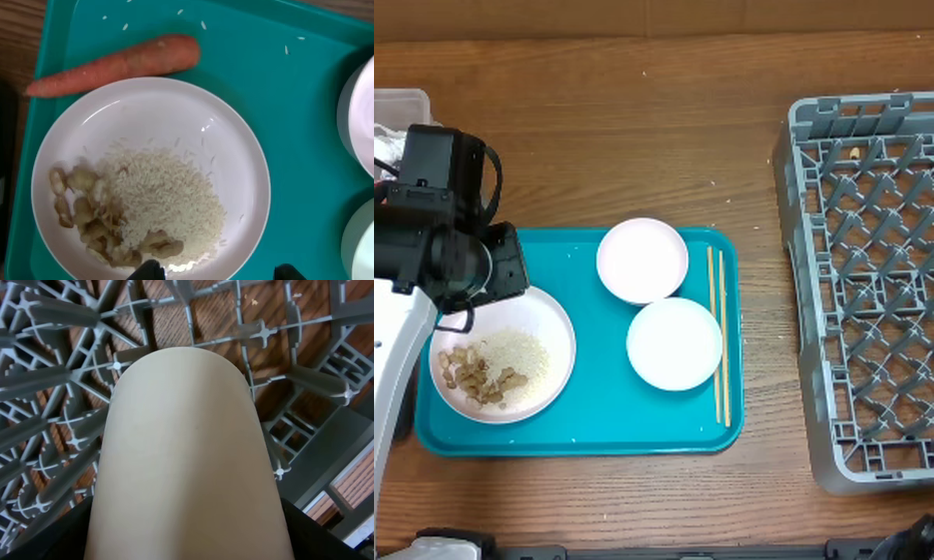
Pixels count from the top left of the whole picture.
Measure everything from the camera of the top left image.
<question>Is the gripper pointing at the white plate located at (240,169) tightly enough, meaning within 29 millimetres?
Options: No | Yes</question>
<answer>No</answer>
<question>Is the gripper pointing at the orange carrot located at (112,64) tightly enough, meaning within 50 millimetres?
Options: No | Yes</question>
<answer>No</answer>
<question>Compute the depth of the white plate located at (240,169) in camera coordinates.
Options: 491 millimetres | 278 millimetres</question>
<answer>278 millimetres</answer>
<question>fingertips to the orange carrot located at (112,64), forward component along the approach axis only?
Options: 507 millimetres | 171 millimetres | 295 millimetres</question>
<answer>171 millimetres</answer>
